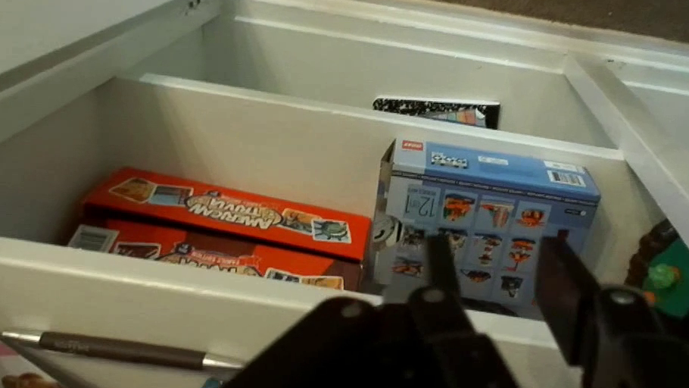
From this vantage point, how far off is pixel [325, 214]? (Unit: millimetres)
~571 millimetres
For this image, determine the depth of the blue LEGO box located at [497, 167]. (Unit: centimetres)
~49.5 centimetres
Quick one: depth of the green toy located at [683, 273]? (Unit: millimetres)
~509 millimetres
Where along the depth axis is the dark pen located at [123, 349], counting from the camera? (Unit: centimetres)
~31.0 centimetres
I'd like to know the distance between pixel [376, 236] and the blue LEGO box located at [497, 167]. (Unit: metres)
~0.130 metres
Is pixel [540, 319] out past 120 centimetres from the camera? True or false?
false
